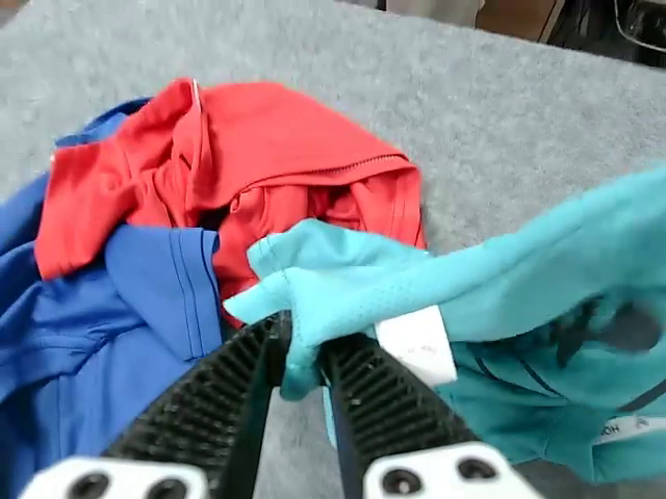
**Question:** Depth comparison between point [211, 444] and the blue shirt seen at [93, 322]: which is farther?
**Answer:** The blue shirt seen at [93, 322]

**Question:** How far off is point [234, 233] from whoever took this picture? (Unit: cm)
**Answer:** Around 32.1 cm

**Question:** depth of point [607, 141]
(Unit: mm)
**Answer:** Around 356 mm

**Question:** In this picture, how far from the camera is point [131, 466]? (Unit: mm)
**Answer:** Around 73 mm

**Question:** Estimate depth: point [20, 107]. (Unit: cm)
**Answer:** Around 44.2 cm

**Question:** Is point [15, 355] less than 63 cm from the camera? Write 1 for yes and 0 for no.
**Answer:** 1

